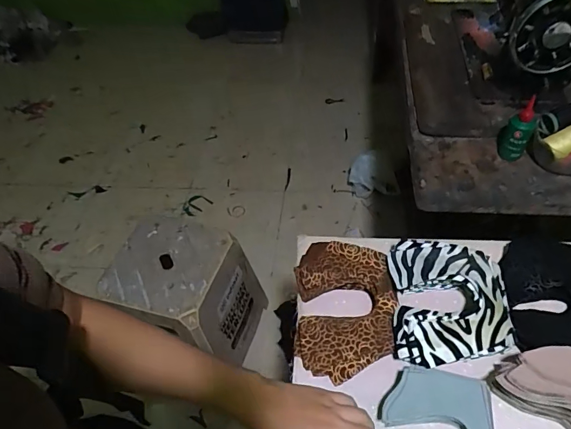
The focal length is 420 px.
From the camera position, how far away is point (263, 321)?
134.9 cm

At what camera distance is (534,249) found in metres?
0.561

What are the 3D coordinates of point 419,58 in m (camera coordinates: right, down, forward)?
(0.290, -0.336, 0.885)

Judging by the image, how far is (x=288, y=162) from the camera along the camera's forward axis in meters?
1.869

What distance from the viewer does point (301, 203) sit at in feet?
5.272

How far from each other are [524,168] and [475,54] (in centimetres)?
32.3

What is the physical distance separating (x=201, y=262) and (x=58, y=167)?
4.058 feet

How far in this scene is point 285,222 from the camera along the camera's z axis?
1576 millimetres

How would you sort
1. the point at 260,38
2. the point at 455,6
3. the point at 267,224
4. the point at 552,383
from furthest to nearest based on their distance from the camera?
the point at 260,38 > the point at 267,224 > the point at 455,6 > the point at 552,383

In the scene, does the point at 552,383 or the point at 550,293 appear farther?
the point at 550,293

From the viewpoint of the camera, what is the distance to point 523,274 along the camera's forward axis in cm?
54.2

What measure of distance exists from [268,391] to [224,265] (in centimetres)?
71.2

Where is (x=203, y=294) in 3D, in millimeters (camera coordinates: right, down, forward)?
(-192, 189, 993)

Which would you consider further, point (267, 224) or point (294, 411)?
point (267, 224)

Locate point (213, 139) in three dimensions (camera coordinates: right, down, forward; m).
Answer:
(-0.323, -0.336, 1.924)

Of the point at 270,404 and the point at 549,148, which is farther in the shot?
the point at 549,148

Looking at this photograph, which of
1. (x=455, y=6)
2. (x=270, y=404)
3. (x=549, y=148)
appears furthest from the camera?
(x=455, y=6)

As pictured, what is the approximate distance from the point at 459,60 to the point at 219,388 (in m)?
0.808

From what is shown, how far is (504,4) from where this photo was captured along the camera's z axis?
2.826 ft

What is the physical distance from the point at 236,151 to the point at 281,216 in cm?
47.2

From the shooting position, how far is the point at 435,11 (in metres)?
1.003

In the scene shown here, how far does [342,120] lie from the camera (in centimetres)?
191.4

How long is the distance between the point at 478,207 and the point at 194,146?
146.5cm
